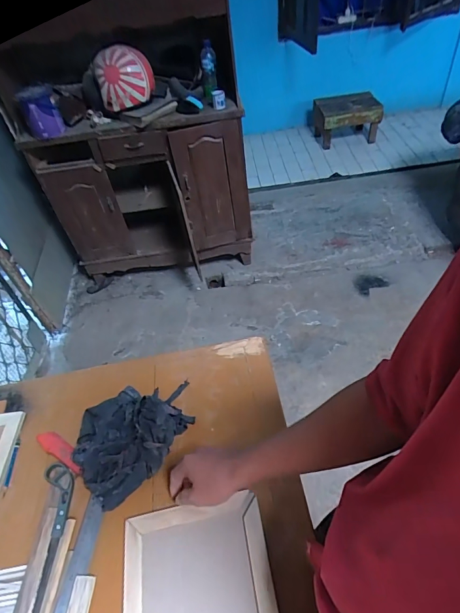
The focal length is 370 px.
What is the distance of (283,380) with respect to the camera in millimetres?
1669

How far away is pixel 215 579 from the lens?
0.54m

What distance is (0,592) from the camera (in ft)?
1.77

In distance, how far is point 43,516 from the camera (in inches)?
23.63

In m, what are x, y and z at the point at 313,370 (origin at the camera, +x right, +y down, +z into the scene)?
(0.377, 0.291, 1.686)

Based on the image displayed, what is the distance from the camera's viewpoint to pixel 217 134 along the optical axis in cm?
158.6

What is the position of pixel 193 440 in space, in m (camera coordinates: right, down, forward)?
(-0.067, 0.245, 0.685)

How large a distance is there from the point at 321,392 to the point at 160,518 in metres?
1.15

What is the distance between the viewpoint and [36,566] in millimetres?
549

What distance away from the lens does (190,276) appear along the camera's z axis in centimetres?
221.0

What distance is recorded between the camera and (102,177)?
1687mm

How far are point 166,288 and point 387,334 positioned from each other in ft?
3.90

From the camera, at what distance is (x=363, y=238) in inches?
87.70

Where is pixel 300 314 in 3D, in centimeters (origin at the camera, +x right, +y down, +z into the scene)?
(36.5, 3.9, 192.2)

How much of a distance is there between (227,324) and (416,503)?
64.77 inches

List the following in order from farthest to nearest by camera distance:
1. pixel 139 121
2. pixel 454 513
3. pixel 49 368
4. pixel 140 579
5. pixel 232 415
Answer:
1. pixel 49 368
2. pixel 139 121
3. pixel 232 415
4. pixel 140 579
5. pixel 454 513

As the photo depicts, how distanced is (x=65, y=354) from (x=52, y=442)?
1.22 meters

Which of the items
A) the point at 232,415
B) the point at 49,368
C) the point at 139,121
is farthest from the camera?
the point at 49,368

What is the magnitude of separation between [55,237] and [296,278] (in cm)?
138.9

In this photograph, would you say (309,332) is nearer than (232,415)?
No

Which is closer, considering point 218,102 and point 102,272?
point 218,102

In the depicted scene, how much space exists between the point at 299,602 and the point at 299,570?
0.04m

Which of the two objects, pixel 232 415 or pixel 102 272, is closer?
pixel 232 415
